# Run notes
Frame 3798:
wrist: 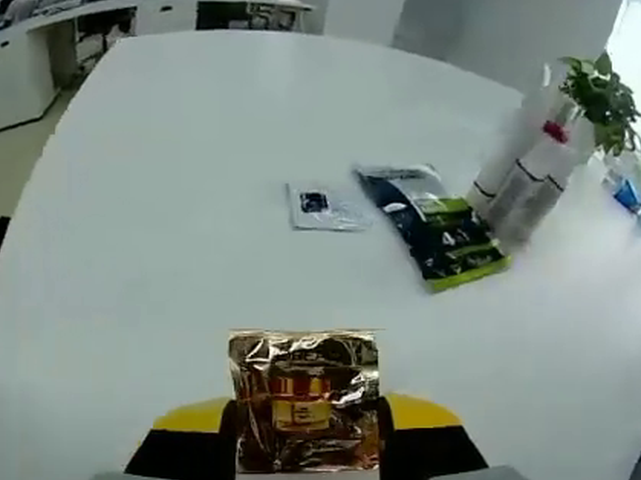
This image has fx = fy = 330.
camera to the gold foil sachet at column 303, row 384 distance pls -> 108 mm
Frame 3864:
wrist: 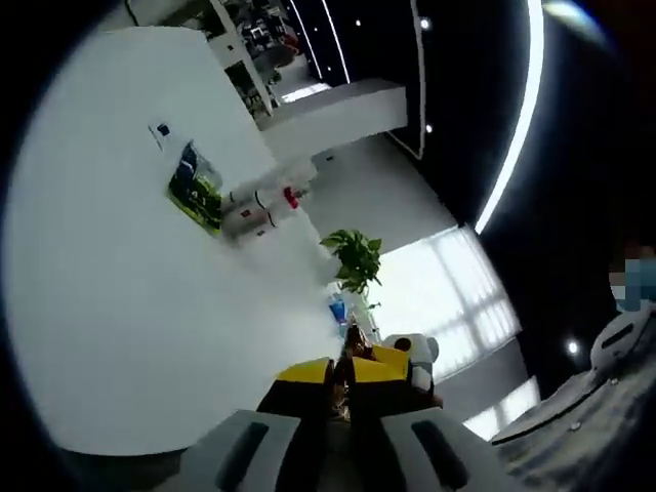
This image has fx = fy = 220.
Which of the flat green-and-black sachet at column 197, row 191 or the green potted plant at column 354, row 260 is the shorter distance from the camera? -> the flat green-and-black sachet
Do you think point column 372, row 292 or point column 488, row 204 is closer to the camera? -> point column 488, row 204
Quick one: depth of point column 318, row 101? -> 2216 mm
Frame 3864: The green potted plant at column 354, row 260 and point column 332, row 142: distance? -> 2193 mm
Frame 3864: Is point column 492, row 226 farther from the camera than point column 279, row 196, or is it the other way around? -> point column 492, row 226
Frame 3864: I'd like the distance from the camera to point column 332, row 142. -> 2644 mm
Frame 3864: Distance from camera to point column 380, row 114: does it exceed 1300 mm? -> yes
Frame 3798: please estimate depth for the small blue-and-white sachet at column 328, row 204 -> 281 mm
